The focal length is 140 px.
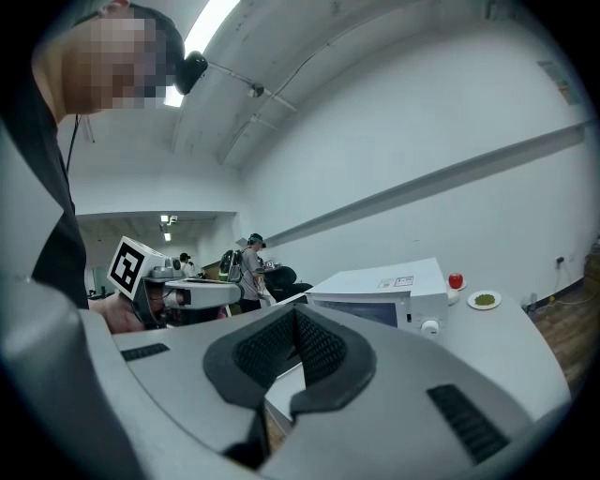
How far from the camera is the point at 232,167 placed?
261.8 cm

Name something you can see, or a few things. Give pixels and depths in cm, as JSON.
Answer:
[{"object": "microwave", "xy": [384, 292], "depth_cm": 30.6}]

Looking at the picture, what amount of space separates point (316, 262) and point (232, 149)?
2.352 m

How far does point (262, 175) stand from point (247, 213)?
0.766 meters

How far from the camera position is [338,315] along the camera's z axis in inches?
3.30

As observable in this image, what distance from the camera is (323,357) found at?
0.217 ft

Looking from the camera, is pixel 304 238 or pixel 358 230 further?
pixel 304 238

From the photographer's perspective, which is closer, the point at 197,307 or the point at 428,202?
the point at 197,307

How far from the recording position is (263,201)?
7.325ft

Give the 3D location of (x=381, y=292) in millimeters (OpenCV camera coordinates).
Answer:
(208, 144, 314)

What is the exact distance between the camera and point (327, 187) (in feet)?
4.864

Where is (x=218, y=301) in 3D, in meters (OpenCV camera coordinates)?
(-0.103, 0.086, 0.159)

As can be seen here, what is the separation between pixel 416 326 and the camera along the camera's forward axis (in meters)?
0.225

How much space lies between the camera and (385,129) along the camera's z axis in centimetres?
100.1

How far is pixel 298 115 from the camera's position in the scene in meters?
1.620

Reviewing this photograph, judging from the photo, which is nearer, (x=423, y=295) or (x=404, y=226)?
(x=423, y=295)

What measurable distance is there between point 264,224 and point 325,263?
46.17 inches

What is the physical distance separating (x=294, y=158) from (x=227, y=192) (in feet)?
4.829
